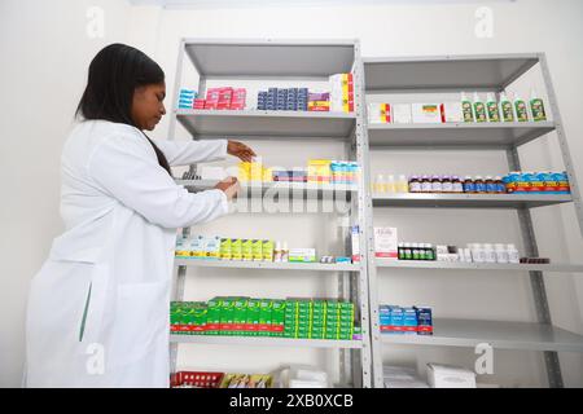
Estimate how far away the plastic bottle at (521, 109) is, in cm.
148.1
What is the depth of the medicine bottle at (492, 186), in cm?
142.1
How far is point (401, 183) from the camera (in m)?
1.50
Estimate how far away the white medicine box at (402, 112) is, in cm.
158.3
